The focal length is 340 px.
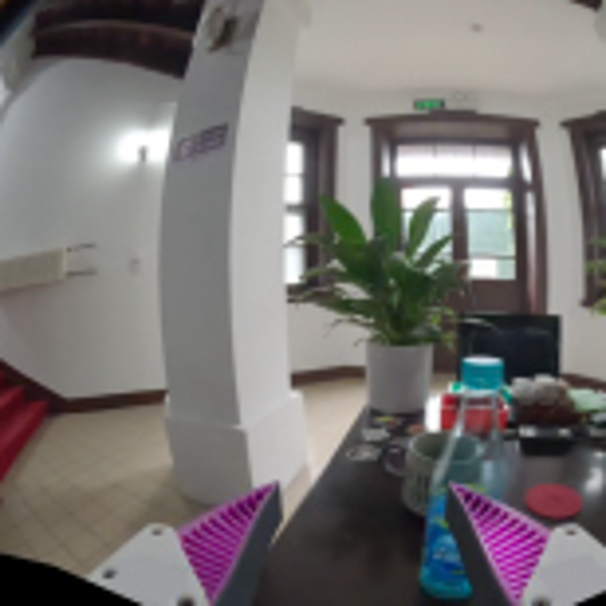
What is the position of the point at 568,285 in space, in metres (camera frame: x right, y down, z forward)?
(2.661, -0.287, 2.742)

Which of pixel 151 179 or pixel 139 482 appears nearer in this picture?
pixel 139 482

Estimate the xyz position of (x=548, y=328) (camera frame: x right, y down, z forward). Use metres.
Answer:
(0.951, 0.071, 1.094)

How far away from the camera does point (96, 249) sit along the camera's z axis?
2705 millimetres

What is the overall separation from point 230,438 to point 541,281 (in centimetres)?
323.0

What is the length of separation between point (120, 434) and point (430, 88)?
15.093ft

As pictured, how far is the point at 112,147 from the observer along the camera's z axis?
267.2cm

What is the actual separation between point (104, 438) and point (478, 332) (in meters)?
2.58

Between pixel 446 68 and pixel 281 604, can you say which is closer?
pixel 281 604

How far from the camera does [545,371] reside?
98.5 centimetres

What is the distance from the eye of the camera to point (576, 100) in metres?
2.34

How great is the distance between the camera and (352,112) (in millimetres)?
3606

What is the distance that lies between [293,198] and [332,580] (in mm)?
3734

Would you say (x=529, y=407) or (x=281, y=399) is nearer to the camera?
(x=529, y=407)

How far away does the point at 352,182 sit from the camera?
143.90 inches

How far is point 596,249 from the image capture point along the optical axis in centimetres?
247.2

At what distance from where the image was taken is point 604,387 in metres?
2.34
